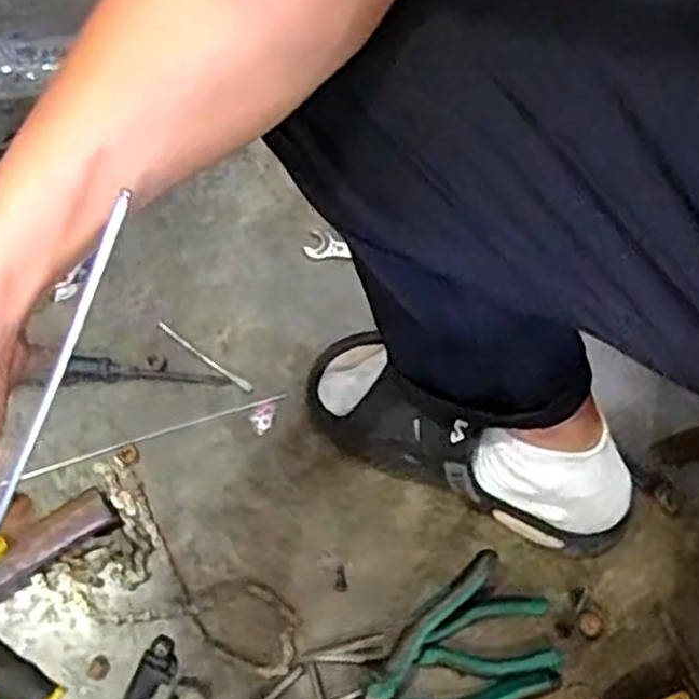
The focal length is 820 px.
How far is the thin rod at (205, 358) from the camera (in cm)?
73.4
